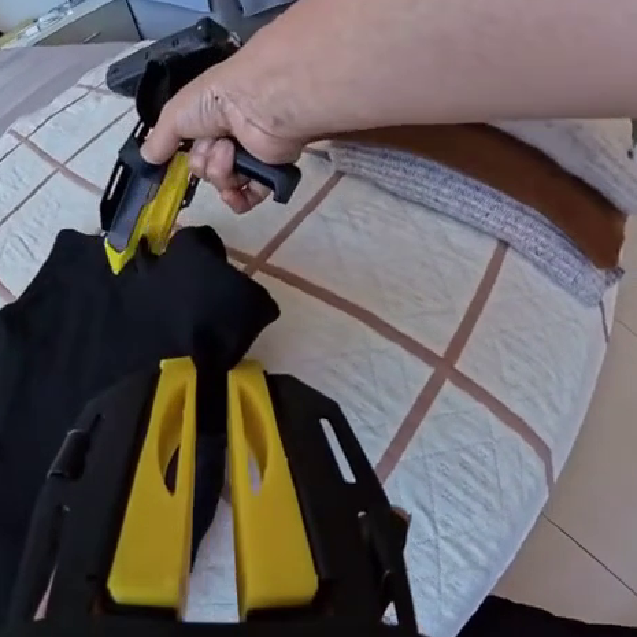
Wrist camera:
closer to viewer point (476, 152) vs point (373, 184) ... Point (476, 152).
real distance point (82, 145) to point (373, 184) ... 33.4 cm.
point (462, 421) distance from viewpoint ... 22.2 cm.
point (406, 380)-point (295, 518) closer to camera ... Point (295, 518).
lens-to-point (392, 421) distance ... 22.0 cm.
range to point (82, 145) ... 37.5 cm.
